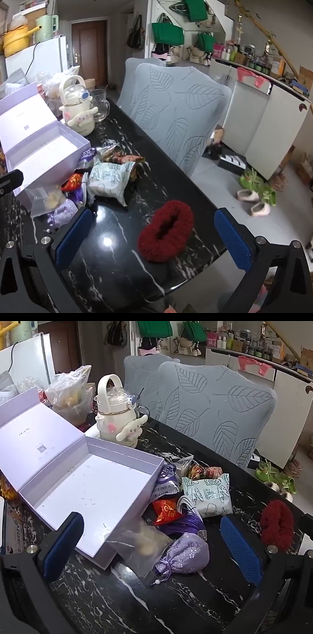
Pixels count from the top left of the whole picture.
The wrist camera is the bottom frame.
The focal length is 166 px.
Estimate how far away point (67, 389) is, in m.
0.434
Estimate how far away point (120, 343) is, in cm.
171.8
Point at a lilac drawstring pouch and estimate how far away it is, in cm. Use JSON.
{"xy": [184, 554], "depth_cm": 19.9}
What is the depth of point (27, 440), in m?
0.322
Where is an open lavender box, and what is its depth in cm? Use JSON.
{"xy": [86, 488], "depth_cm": 33.4}
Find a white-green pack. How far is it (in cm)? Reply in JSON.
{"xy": [208, 496], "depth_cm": 26.8}
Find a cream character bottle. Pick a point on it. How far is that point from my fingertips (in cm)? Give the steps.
Where the fingertips would meet: at (150, 508), depth: about 13.1 cm
Cream character bottle: at (119, 415), depth: about 34.3 cm
Ahead = object depth - fingertip depth = 34.3 - 13.1 = 21.2 cm
Right of the fingertips: about -6.7 cm
Down from the fingertips: about -14.3 cm
Straight-line distance = sqrt(ahead^2 + right^2 + down^2) = sqrt(21.2^2 + (-6.7)^2 + (-14.3)^2) = 26.4 cm
